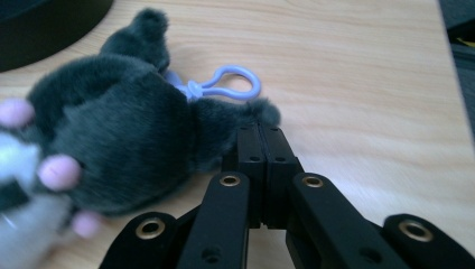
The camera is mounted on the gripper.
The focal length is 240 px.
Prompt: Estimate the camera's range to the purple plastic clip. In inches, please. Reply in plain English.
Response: The range from the camera to the purple plastic clip is 5.4 inches.

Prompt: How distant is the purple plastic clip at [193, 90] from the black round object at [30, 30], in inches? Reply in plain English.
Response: The estimated distance from the purple plastic clip at [193, 90] to the black round object at [30, 30] is 4.3 inches.

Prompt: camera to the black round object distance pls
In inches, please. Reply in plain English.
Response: From where the picture was taken, the black round object is about 5.8 inches away.

